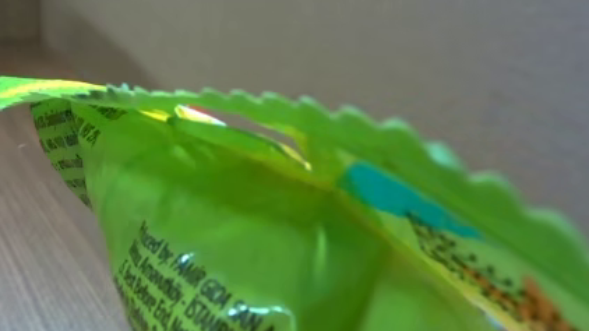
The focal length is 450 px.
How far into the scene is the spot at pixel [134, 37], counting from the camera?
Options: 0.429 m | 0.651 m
0.429 m
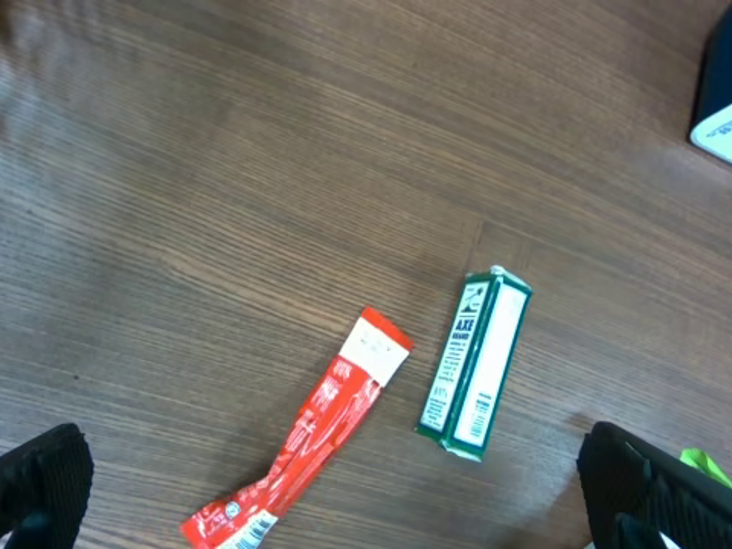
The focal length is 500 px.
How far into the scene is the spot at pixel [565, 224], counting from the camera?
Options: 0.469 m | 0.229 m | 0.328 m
0.328 m
